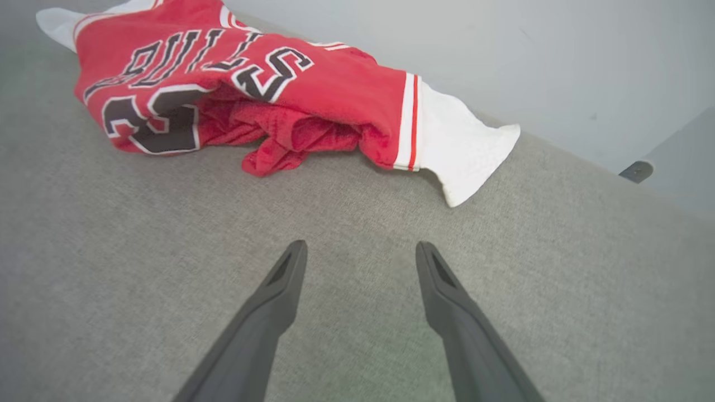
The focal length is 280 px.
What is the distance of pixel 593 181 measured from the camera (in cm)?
26.8

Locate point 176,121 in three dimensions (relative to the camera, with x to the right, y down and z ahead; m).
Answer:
(-0.126, -0.055, 0.193)

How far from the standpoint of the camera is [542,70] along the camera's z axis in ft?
1.29

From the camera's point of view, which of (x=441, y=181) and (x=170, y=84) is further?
(x=441, y=181)

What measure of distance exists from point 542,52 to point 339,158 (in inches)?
14.03

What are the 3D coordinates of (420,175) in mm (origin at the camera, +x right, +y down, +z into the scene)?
(53, -20, 230)

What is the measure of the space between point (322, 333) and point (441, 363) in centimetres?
7.2

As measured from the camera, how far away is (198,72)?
0.508 ft

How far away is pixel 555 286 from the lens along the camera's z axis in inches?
7.75

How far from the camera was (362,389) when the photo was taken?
15.2 cm

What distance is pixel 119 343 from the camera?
0.15 meters

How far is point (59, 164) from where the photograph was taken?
0.20m

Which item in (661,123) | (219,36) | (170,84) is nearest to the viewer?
(170,84)

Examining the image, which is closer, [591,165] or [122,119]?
[122,119]

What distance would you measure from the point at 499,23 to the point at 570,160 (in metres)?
0.23

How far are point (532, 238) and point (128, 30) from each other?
0.37 m

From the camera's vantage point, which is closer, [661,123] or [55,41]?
[55,41]

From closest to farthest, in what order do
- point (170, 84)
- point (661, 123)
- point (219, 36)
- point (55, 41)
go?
point (170, 84) < point (219, 36) < point (55, 41) < point (661, 123)

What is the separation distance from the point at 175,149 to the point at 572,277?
0.31 meters

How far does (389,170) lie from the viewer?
228 millimetres

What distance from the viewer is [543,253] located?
8.22 inches

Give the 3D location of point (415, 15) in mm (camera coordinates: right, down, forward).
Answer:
(89, -278, 413)

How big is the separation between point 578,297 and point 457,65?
377 millimetres
